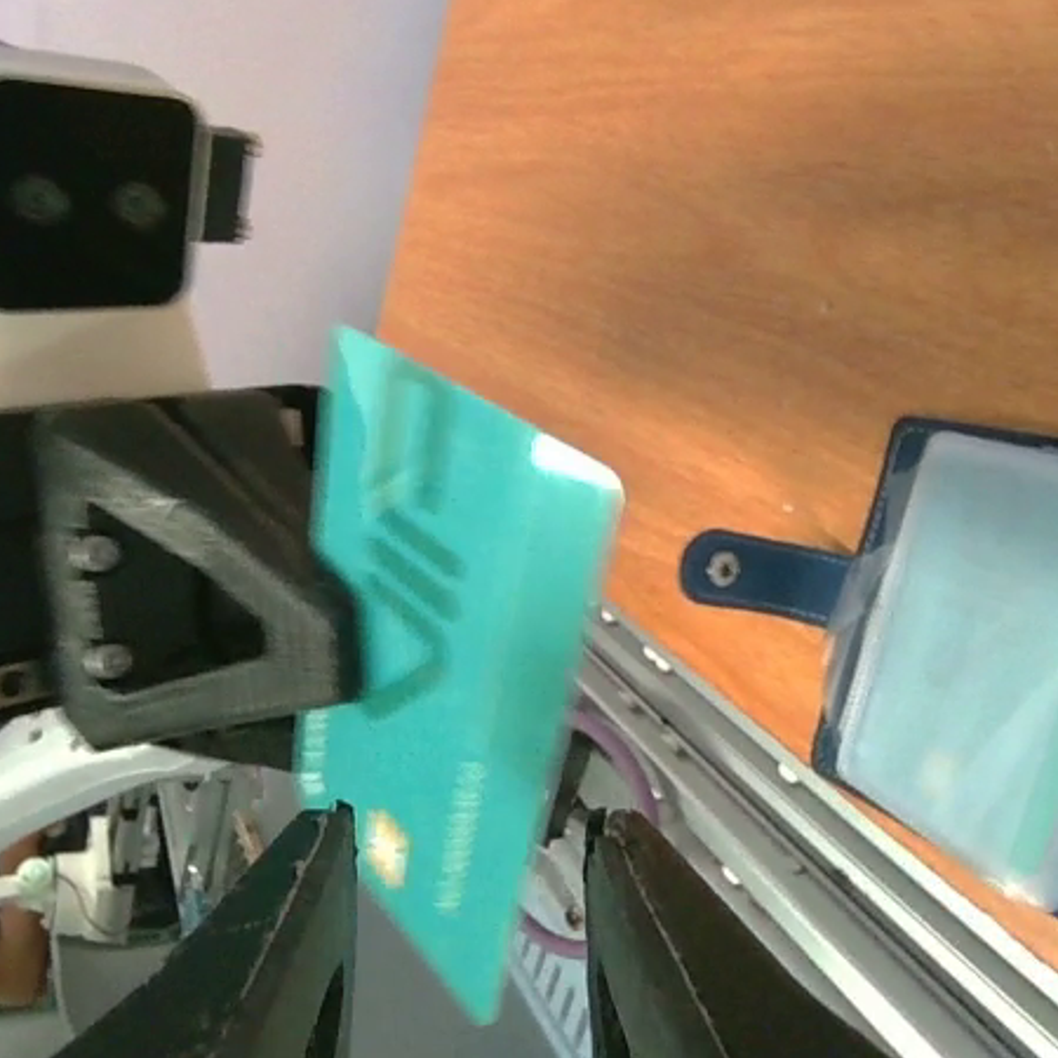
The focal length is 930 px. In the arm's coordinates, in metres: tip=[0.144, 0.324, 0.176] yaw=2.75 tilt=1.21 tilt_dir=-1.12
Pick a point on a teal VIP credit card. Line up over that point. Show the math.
Teal VIP credit card: at (466, 525)
Going straight down, the gripper lands: right of the image
Offset right in the image ~ -0.006 m
Offset up in the image ~ 0.036 m
Image right, in the arm's axes = (cos(yaw), sin(yaw)) = (cos(2.75), sin(2.75)) = (-0.924, 0.382)
Image up, in the arm's axes = (-sin(yaw), cos(yaw)) = (-0.382, -0.924)
Move = offset right * image right + offset up * image up = -0.006 * (-0.924, 0.382) + 0.036 * (-0.382, -0.924) = (-0.008, -0.036) m
Goal = tip + move = (0.144, 0.324) + (-0.008, -0.036) = (0.136, 0.288) m
Length of the move = sqrt((-0.008)**2 + (-0.036)**2) = 0.037 m
Lined up before the move (within 0.02 m)? 0.037 >= 0.02, so no
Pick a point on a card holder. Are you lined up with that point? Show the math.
Card holder: at (1021, 617)
Going straight down, the gripper lands: right of the image
Offset right in the image ~ -0.037 m
Offset up in the image ~ 0.038 m
Image right, in the arm's axes = (cos(yaw), sin(yaw)) = (cos(2.75), sin(2.75)) = (-0.924, 0.382)
Image up, in the arm's axes = (-sin(yaw), cos(yaw)) = (-0.382, -0.924)
Move = offset right * image right + offset up * image up = -0.037 * (-0.924, 0.382) + 0.038 * (-0.382, -0.924) = (0.020, -0.049) m
Goal = tip + move = (0.144, 0.324) + (0.020, -0.049) = (0.164, 0.275) m
Length of the move = sqrt(0.020**2 + (-0.049)**2) = 0.053 m
Lined up (within 0.02 m)? 0.053 >= 0.02, so no
